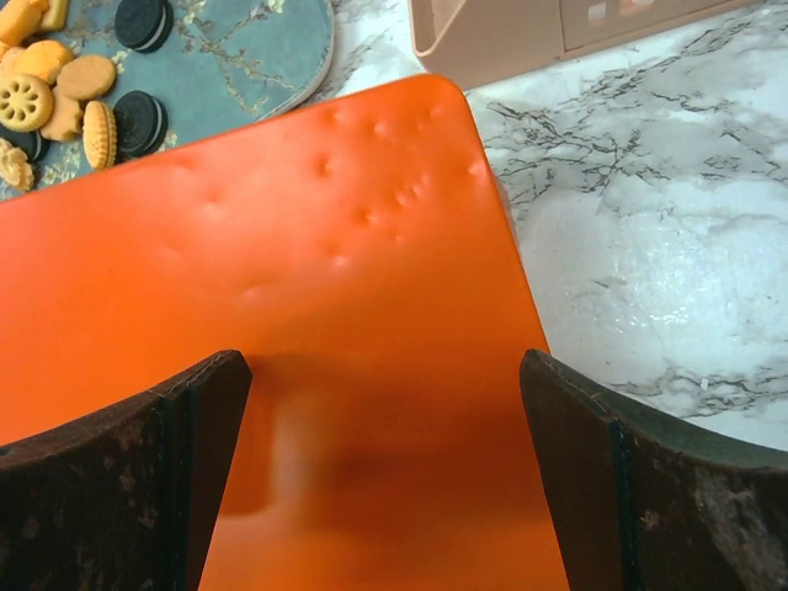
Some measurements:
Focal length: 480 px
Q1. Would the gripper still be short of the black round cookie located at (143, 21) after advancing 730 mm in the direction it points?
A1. no

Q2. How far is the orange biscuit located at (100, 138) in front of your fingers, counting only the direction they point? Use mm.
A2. 225

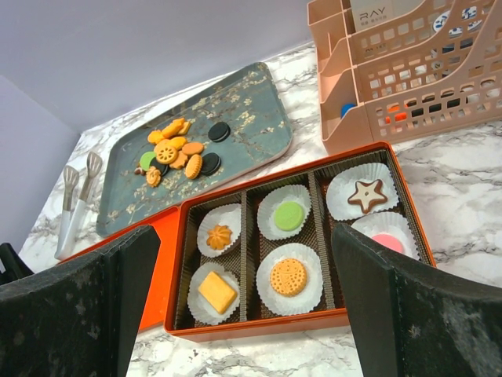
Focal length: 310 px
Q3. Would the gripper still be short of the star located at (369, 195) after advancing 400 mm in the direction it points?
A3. no

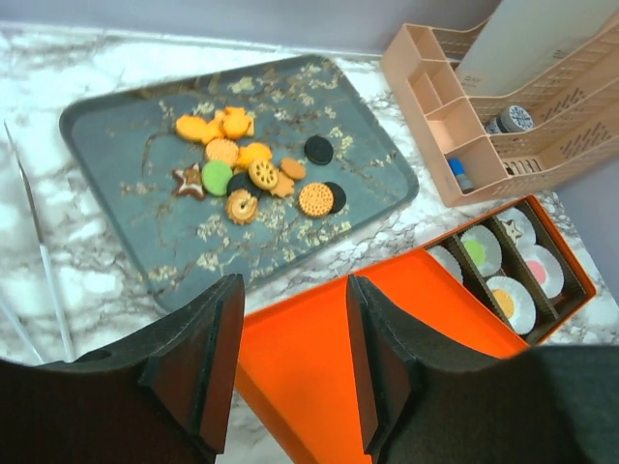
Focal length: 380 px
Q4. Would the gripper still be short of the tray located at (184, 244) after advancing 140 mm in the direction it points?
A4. yes

